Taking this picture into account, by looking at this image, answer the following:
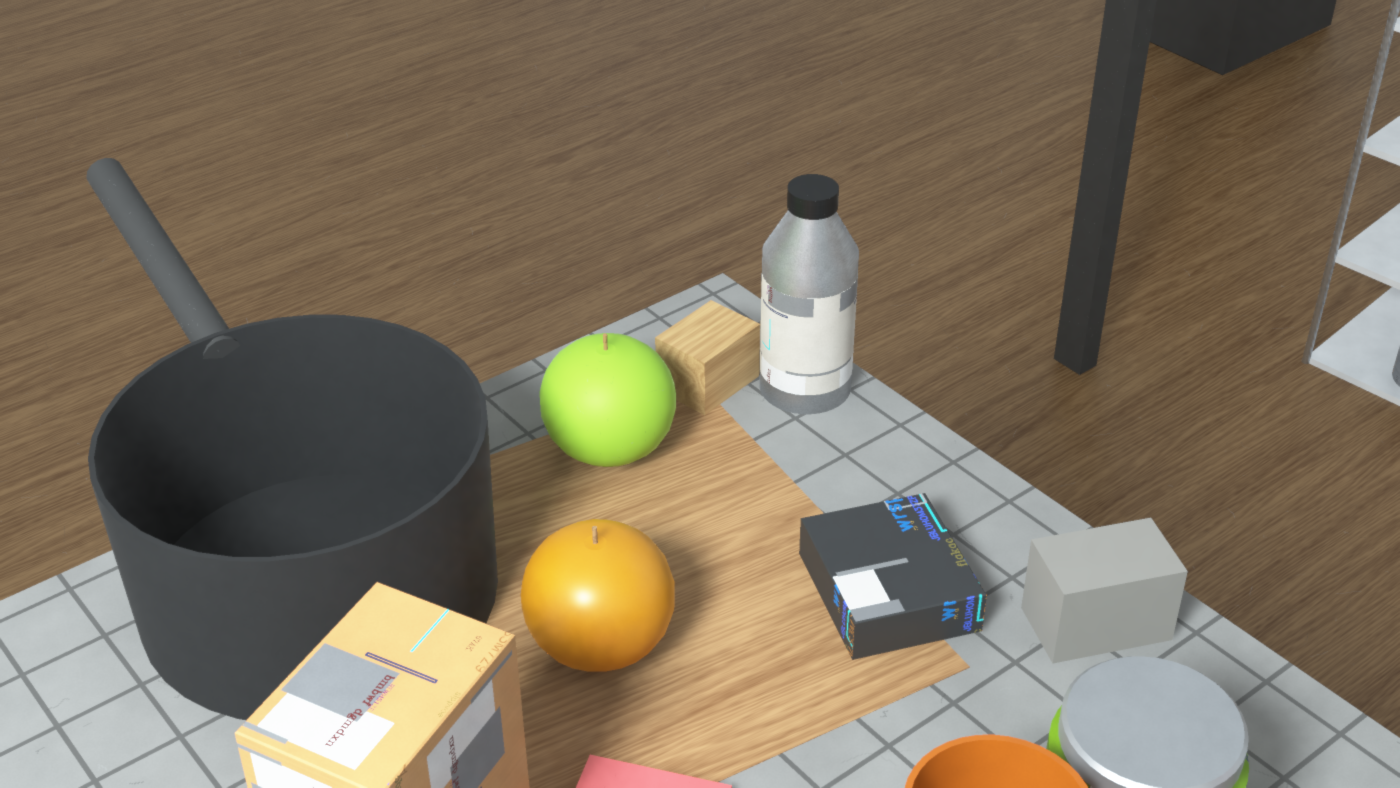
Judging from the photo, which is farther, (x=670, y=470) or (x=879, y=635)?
(x=670, y=470)

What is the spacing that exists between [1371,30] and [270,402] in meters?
2.706

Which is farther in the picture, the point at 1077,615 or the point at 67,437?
the point at 67,437

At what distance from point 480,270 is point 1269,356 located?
3.654 ft

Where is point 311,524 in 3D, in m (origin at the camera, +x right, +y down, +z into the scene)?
(-0.221, 0.074, 1.024)

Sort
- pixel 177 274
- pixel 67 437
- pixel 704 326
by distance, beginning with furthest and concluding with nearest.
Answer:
1. pixel 67 437
2. pixel 704 326
3. pixel 177 274

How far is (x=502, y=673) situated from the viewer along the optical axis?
0.746 metres

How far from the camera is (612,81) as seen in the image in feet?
10.074

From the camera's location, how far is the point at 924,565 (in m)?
0.960

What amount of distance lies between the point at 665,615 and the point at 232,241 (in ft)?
6.295

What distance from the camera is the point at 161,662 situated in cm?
92.2

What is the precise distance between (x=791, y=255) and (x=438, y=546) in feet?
0.950

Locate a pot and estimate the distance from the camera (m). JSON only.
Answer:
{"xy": [282, 479], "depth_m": 1.052}

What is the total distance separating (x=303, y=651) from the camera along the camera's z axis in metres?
0.878

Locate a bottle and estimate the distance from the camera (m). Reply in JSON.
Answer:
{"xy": [808, 302], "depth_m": 1.058}

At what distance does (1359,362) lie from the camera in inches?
95.03

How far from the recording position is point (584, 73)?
121.80 inches

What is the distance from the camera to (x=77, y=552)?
2140 mm

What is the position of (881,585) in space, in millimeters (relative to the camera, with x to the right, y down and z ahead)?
(96, 101, 948)
